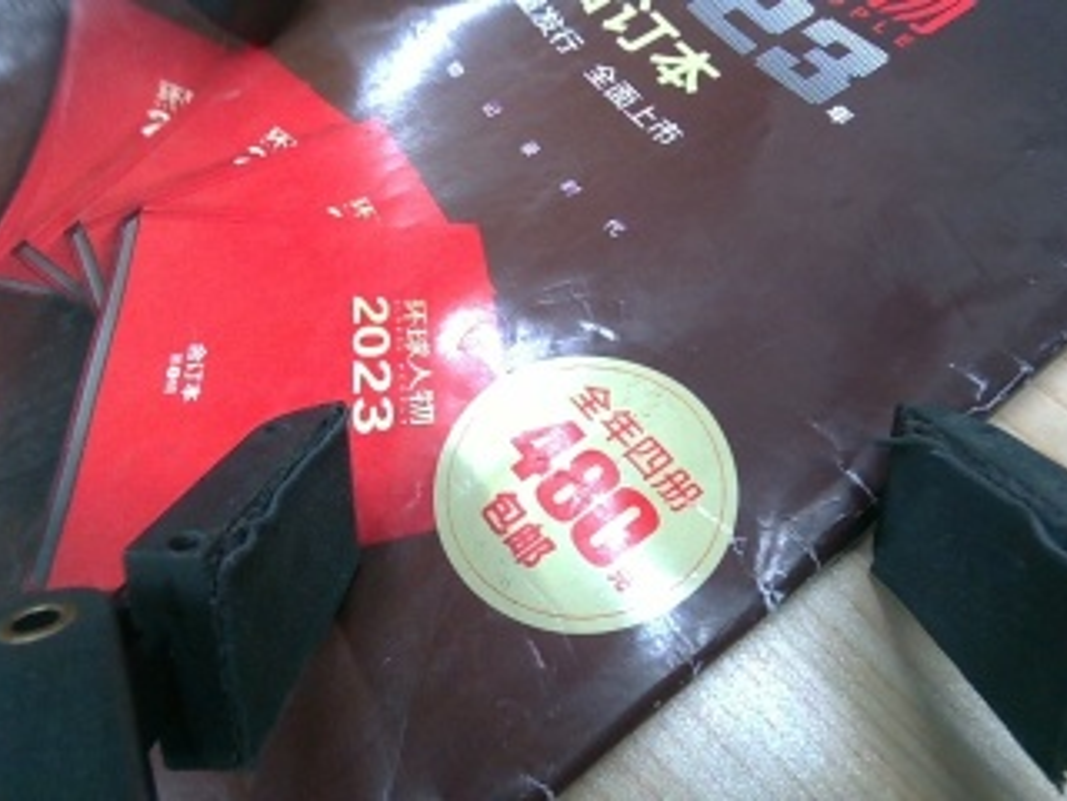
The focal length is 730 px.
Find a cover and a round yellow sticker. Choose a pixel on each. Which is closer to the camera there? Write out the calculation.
Cover: pixel (805, 208), depth ≈ 13.0 cm
Round yellow sticker: pixel (585, 482), depth ≈ 10.6 cm
Compare the depths: 10.6 < 13.0
Closer: round yellow sticker
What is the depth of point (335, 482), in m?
0.080
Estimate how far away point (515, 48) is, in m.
0.152
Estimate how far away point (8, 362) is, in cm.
10.4
